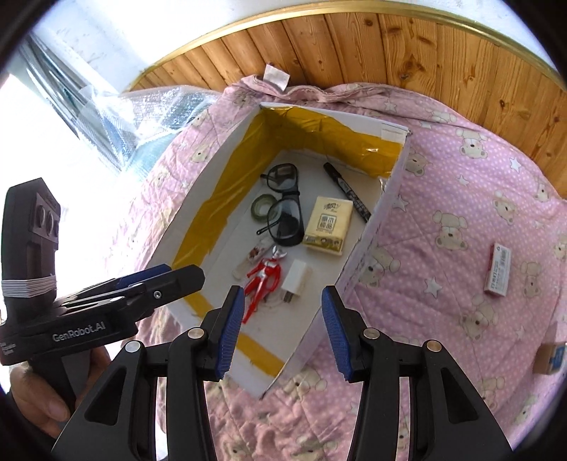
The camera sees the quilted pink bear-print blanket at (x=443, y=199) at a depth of 26 cm.
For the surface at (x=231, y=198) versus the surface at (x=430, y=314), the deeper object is the surface at (x=231, y=198).
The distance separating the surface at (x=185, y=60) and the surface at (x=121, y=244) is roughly 59 cm.
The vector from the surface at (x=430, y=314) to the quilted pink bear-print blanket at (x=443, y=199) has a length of 17 cm.
